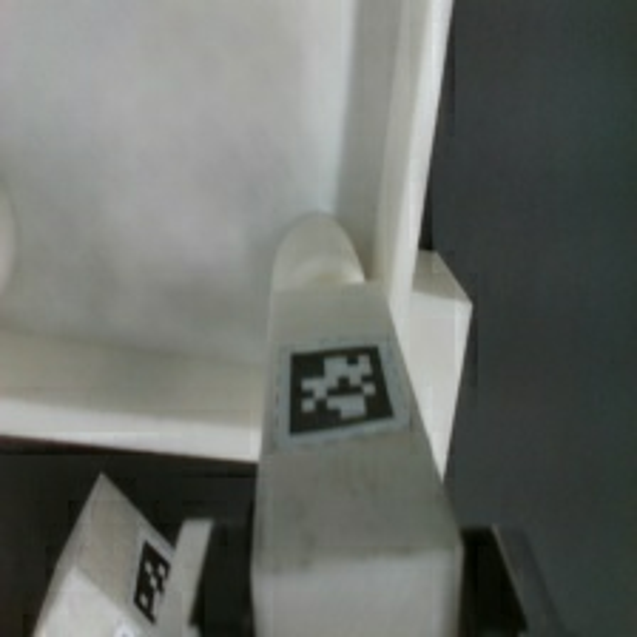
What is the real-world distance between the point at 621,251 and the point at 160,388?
181mm

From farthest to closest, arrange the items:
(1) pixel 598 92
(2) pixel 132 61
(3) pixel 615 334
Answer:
(3) pixel 615 334 → (1) pixel 598 92 → (2) pixel 132 61

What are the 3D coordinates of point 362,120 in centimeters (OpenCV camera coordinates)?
(1.3, -3.7, 15.2)

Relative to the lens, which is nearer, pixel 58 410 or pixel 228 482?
pixel 58 410

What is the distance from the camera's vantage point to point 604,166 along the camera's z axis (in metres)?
0.174

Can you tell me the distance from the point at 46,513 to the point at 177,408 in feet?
0.208

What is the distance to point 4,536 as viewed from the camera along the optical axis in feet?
0.560

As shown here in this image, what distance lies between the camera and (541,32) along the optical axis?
6.25 inches

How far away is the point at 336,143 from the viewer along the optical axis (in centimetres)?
15.3

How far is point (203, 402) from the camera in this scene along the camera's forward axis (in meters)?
0.159

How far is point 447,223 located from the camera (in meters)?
0.169

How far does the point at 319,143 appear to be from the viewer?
0.500ft

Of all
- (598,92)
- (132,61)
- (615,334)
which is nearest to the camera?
(132,61)

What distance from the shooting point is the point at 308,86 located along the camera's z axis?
148 mm

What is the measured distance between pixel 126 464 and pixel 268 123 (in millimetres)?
91

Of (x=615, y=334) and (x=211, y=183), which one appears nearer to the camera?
(x=211, y=183)

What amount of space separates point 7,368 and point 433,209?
0.499 ft

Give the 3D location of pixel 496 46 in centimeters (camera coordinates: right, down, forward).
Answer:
(6.0, -5.2, 15.7)

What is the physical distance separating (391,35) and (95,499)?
0.139 metres

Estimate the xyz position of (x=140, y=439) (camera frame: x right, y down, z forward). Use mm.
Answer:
(-59, 23, 146)

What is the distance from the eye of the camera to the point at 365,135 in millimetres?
153

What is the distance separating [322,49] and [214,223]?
1.91 inches

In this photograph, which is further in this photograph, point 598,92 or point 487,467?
point 487,467
